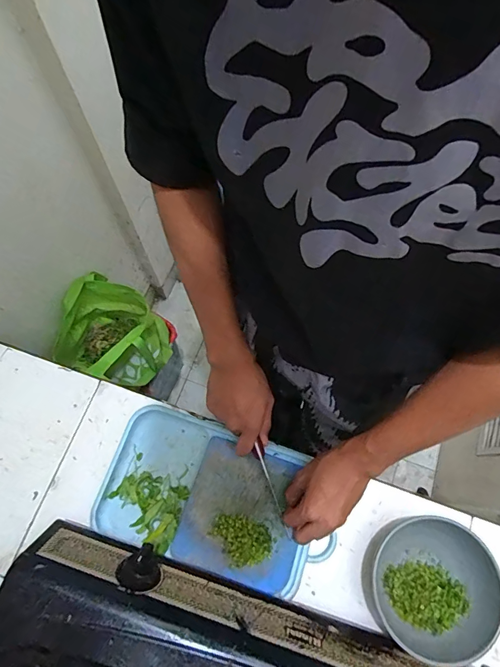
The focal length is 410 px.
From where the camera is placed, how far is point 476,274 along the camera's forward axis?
0.292 meters

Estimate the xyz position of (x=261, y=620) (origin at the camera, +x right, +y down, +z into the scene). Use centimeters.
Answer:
(1.4, 34.3, 49.4)

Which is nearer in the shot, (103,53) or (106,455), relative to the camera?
(106,455)

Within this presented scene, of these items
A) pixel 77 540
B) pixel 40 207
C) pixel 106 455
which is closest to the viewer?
pixel 77 540

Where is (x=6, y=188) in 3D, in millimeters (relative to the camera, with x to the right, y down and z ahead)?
(-463, -275, 785)

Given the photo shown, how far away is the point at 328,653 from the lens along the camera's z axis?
0.478m

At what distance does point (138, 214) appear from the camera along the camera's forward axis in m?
1.144

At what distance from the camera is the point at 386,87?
193mm

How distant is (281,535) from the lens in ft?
1.881

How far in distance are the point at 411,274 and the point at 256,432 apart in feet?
1.088

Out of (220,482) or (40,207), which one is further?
(40,207)

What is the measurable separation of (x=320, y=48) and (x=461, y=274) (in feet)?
0.585

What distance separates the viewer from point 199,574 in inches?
21.99

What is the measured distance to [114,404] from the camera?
651mm

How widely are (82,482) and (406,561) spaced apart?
18.89 inches

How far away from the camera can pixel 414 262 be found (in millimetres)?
291

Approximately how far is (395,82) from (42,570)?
575 millimetres

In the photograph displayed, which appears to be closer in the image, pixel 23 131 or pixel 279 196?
pixel 279 196

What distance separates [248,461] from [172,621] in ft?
0.696

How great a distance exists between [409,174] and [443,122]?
3.2 centimetres

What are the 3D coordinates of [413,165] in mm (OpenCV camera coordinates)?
(86, -88, 217)

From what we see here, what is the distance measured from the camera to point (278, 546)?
1.864ft

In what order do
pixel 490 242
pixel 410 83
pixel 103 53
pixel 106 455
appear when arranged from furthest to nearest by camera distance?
pixel 103 53, pixel 106 455, pixel 490 242, pixel 410 83
